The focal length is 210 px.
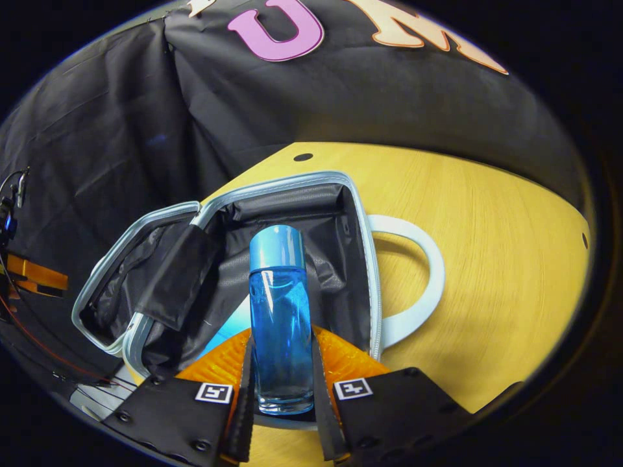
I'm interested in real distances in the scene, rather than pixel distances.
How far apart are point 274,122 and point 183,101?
446mm

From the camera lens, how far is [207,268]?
23.5cm

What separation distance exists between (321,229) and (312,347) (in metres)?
0.20

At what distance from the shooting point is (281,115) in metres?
0.55

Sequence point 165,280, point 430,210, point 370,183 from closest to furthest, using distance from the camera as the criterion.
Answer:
1. point 165,280
2. point 430,210
3. point 370,183

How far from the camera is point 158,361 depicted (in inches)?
5.19

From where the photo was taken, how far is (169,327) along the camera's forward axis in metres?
0.16

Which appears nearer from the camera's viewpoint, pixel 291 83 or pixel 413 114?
pixel 413 114

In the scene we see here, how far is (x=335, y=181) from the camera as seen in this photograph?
27.0 cm

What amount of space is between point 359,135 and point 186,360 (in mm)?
631

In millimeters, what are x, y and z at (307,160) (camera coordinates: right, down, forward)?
(-6, -217, 523)

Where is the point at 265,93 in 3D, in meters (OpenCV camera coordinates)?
(-0.118, -0.487, 0.495)

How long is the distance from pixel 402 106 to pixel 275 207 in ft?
1.32

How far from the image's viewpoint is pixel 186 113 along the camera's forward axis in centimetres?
61.6

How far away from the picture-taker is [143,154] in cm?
57.7

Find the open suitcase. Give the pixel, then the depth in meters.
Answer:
[228,194], 0.302 meters

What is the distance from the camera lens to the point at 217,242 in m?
0.28

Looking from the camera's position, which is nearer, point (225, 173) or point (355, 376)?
point (355, 376)

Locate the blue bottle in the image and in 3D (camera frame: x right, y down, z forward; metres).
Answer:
[279, 318], at (-0.017, 0.055, 0.110)
